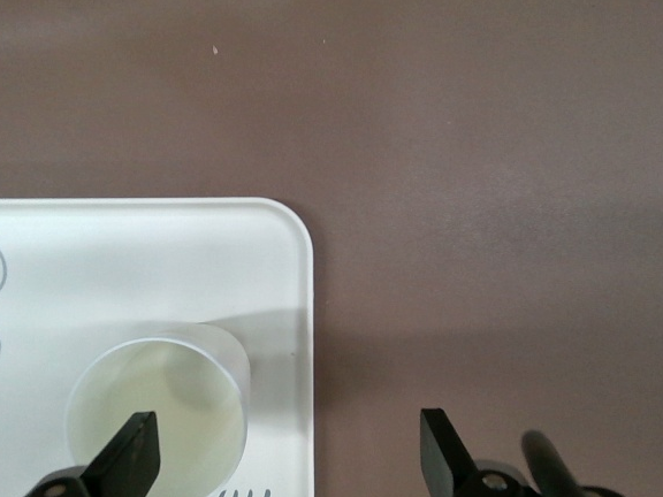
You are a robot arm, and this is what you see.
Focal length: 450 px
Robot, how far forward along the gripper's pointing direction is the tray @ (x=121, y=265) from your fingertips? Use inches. Approximately 4.4 in.
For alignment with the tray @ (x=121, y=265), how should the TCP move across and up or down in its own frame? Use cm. 10.7 cm to the left, then 4.1 cm up.
